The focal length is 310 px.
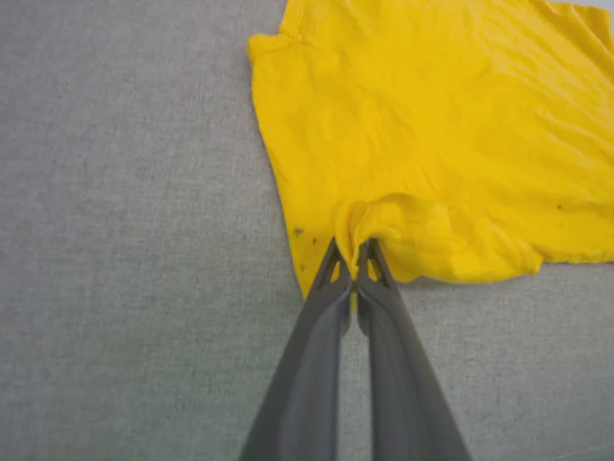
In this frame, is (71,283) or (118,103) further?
(118,103)

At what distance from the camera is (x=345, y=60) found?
0.638 feet

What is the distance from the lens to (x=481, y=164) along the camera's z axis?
19.3cm

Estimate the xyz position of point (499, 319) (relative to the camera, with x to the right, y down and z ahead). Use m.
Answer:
(0.108, 0.050, 0.165)

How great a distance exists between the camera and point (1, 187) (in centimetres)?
13.7

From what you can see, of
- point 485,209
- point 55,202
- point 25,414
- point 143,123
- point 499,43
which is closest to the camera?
point 25,414

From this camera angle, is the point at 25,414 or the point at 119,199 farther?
the point at 119,199

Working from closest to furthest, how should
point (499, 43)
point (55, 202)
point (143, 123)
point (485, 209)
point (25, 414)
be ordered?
point (25, 414) → point (55, 202) → point (143, 123) → point (485, 209) → point (499, 43)

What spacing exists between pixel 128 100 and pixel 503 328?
232mm

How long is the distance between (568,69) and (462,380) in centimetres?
31.7

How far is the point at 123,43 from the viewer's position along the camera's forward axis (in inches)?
6.83

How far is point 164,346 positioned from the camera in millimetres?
131

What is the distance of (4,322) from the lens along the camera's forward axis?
12.1 centimetres

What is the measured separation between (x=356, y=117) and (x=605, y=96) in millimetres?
288

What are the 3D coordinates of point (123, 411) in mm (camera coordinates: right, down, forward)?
(-67, 66, 121)

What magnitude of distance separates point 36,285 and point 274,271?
9.1 cm

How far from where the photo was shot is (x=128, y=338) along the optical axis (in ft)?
0.424

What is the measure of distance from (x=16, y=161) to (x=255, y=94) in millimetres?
112

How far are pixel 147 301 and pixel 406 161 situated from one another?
0.148m

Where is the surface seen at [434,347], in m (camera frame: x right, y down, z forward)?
(0.065, 0.060, 0.153)

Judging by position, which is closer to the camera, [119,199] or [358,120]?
[119,199]

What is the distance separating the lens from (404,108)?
0.194m

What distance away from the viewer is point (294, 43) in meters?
0.190
